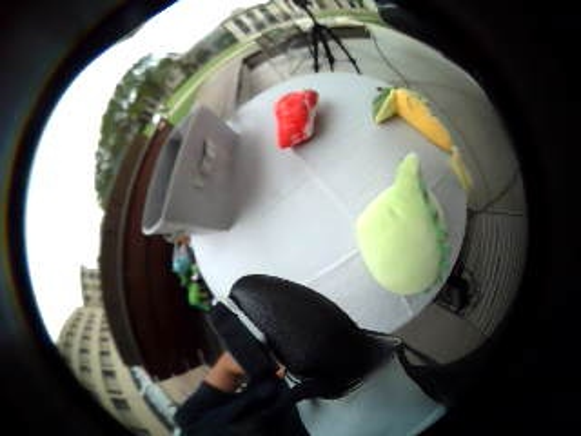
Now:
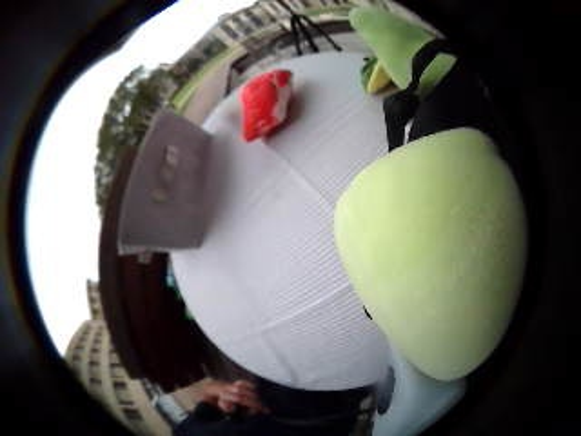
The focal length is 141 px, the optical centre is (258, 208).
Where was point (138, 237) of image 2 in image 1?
[182, 218]
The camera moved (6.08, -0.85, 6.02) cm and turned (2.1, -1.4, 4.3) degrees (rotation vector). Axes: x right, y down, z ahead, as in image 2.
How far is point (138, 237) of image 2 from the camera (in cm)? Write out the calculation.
Match in image 1: (182, 218)
Lens distortion: too large to triangulate
Depth by eye ≈ 18.1 cm
